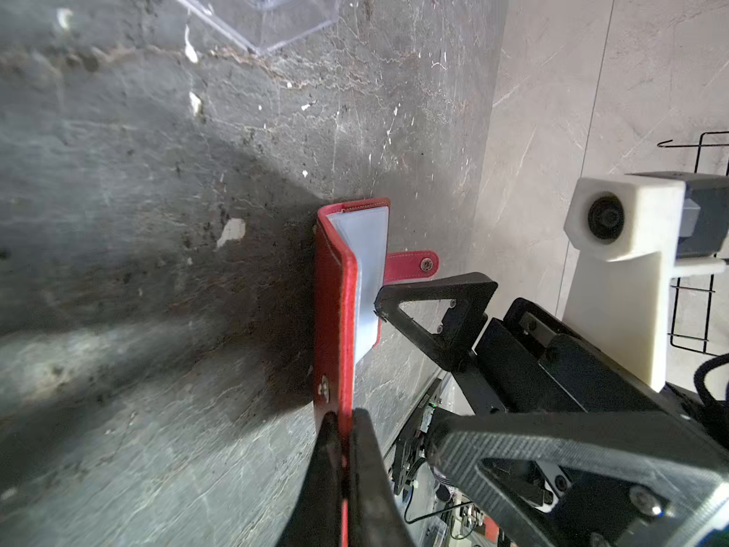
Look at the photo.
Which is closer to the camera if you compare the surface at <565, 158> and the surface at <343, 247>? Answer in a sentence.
I'd say the surface at <343, 247>.

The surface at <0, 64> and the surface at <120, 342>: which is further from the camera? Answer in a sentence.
The surface at <120, 342> sits farther back.

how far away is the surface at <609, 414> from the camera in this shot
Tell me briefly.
Depth: 4.2 inches.

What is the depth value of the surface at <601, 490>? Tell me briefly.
Approximately 4.4 inches.

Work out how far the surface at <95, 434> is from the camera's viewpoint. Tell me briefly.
3.1 inches from the camera.

